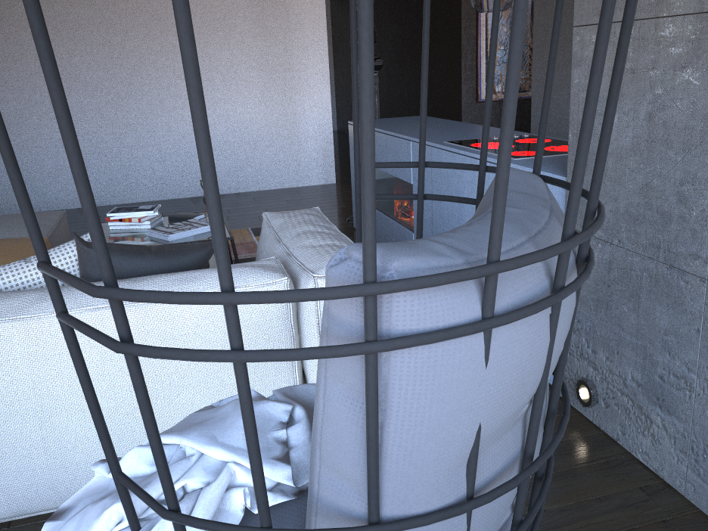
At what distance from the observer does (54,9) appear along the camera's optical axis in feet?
20.4

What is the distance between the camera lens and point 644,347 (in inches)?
80.2

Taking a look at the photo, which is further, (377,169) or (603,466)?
(377,169)

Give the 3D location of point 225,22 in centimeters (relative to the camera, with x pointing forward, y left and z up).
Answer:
(663, 127, 240)

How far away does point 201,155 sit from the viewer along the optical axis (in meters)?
0.52

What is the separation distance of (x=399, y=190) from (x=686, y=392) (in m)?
2.53

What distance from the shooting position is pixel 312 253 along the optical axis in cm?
227

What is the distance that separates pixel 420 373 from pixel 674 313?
152 centimetres

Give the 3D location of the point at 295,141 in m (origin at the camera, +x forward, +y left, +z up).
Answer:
(7.13, 0.62, 1.32)

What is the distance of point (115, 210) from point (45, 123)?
10.3 feet

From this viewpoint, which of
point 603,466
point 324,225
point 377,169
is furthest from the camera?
point 377,169

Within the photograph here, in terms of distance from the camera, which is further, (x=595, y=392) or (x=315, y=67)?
(x=315, y=67)

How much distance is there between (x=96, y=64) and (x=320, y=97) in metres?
2.21

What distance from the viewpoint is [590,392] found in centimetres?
231

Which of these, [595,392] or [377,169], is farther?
[377,169]

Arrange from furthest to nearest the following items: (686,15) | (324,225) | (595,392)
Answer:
(324,225)
(595,392)
(686,15)

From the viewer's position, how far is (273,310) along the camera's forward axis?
205cm

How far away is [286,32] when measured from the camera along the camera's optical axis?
681 centimetres

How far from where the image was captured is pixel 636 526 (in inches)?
72.9

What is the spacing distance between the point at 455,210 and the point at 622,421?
4.68 feet

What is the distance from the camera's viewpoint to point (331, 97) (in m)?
13.0

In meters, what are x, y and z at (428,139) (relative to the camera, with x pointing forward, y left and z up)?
(3.66, -0.41, 0.69)

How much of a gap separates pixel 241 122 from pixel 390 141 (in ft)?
10.4
